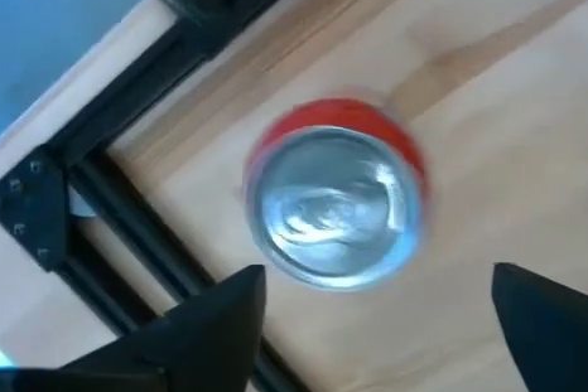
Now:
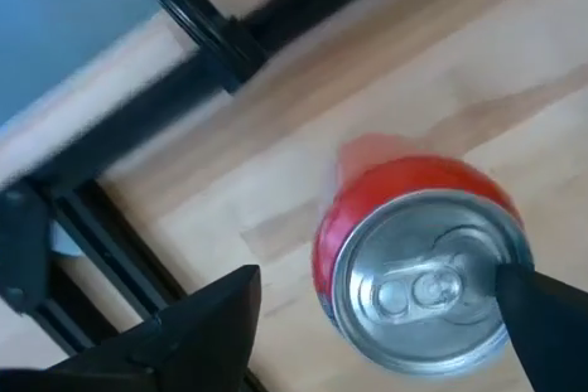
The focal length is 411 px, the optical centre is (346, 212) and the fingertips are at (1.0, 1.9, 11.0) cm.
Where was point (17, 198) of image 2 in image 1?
[37, 167]
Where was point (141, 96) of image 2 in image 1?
[132, 66]
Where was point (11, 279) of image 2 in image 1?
[38, 240]
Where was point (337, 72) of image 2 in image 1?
[307, 33]
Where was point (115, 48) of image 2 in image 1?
[114, 29]
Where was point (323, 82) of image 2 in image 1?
[295, 43]
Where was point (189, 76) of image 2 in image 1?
[173, 45]
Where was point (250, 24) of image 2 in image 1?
out of view
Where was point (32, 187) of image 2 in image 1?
[49, 157]
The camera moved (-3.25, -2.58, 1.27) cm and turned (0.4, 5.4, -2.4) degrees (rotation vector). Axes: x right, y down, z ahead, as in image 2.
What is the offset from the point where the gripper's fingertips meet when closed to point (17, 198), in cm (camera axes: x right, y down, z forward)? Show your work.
In image 1: (37, 167)
Lens distortion: small
With the camera's turn undone = (37, 167) rotated by (-0.4, -5.4, 2.4) degrees = (-26, 152)
Disparity in y = 152 - 198 = -46 px
Pixels from centre = 152 - 212 = -60 px
Depth = (focal length * move down - pixels from centre * move ahead) / disparity = (411 * (-2.58) - (-60) * 1.27) / (-46) = (-1060.38 - (-76.2)) / (-46) = -984.18 / (-46) = 21.4 cm
Right of the camera ~ -17.4 cm
Down from the camera ~ -0.8 cm
Offset = (right, down, depth) - fingertips = (-17.4, -0.8, 21.4) - (1.0, 1.9, 11.0) = (-18.4, -2.7, 10.4) cm
Would the fingertips close on that exact spot? no
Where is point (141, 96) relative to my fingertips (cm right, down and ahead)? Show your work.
In image 1: (132, 66)
Lens distortion: small
With the camera's turn undone = (132, 66) rotated by (-0.4, -5.4, 2.4) degrees = (87, 51)
Disparity in x = 87 - 141 = -54 px
Pixels from centre = 87 - 346 = -259 px
Depth = (focal length * move right - pixels from centre * move ahead) / disparity = (411 * (-3.25) - (-259) * 1.27) / (-54) = (-1335.75 - (-328.93)) / (-54) = -1006.82 / (-54) = 18.6 cm
Right of the camera = (x - centre x) * depth / focal length = (141 - 346) * 18.6 / 411 = -9.3 cm
Down from the camera = (y - centre y) * depth / focal length = (96 - 212) * 18.6 / 411 = -5.2 cm
Offset = (right, down, depth) - fingertips = (-9.3, -5.2, 18.6) - (1.0, 1.9, 11.0) = (-10.3, -7.1, 7.6) cm
Would the fingertips close on that exact spot? no
